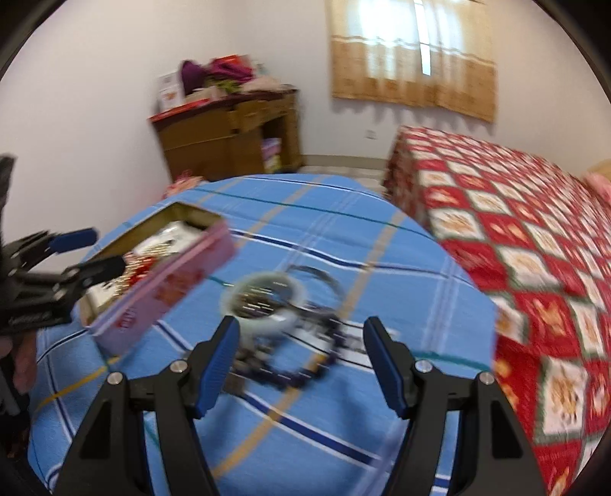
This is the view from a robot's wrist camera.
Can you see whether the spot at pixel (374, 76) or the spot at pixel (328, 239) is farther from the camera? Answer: the spot at pixel (374, 76)
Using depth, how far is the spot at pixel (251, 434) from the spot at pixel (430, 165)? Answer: around 62.6 centimetres
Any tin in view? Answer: yep
